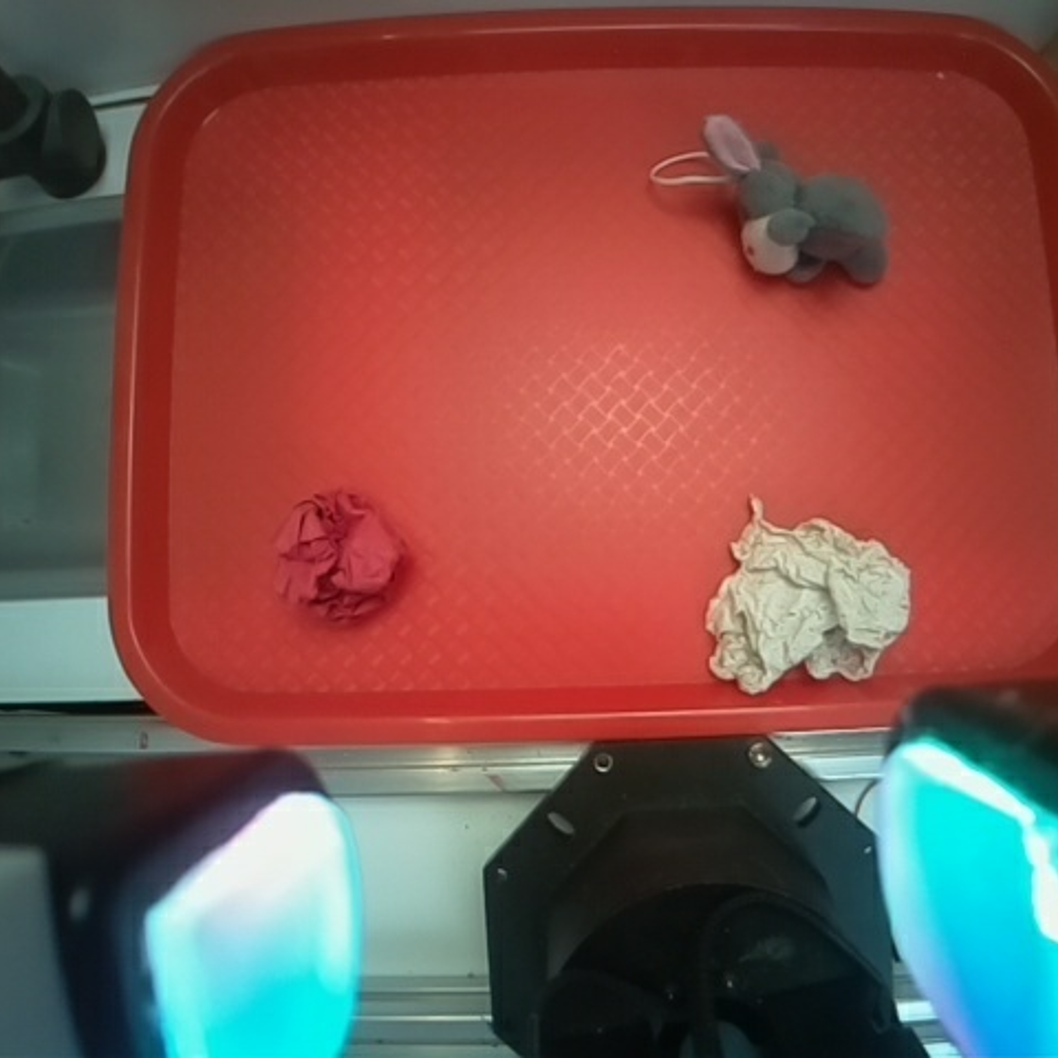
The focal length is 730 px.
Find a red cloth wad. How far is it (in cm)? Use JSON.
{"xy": [338, 552], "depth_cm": 29.6}
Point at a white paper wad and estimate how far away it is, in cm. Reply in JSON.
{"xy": [812, 598], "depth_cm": 30.0}
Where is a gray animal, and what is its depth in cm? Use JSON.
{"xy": [807, 221], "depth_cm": 30.2}
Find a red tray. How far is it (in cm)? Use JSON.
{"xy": [616, 397], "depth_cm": 31.7}
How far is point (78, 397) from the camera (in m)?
0.327
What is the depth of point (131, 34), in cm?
30.7
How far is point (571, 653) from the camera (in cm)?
30.7
